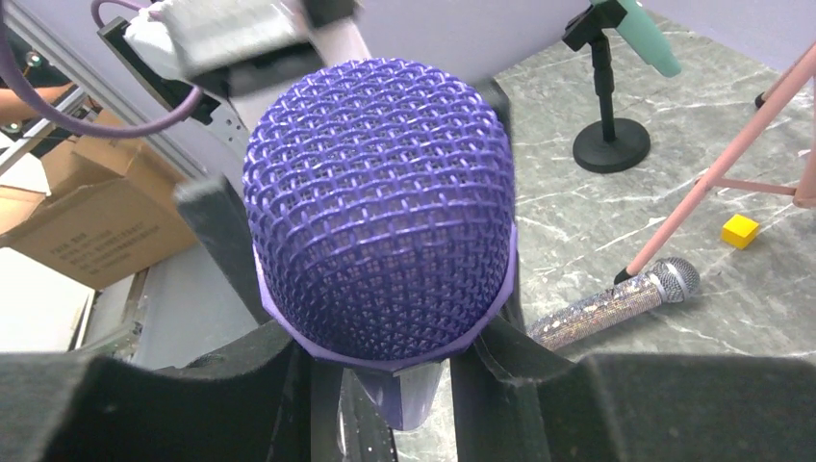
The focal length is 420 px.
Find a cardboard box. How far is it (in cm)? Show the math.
Position in the image: (97, 230)
Edges: (12, 249), (176, 171)
Size in the image = sqrt((176 - 12)^2 + (249 - 171)^2) = 182 px
Physical size ≈ 40.1 cm
Distance from the camera = focal length * physical size / size in the image = 420 * 40.1 / 182 = 92.5 cm
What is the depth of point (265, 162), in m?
0.073
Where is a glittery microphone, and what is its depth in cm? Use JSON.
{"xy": [667, 284], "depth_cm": 44.9}
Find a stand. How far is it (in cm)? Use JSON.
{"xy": [613, 143], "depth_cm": 63.3}
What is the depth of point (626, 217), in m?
0.568
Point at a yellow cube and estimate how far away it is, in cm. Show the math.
Position in the image: (740, 228)
Edges: (732, 245), (746, 218)
Size in the image = sqrt((746 - 732)^2 + (245 - 218)^2) = 30 px
Physical size ≈ 3.4 cm
Distance from the camera = focal length * physical size / size in the image = 420 * 3.4 / 30 = 47.6 cm
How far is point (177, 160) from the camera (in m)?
0.891
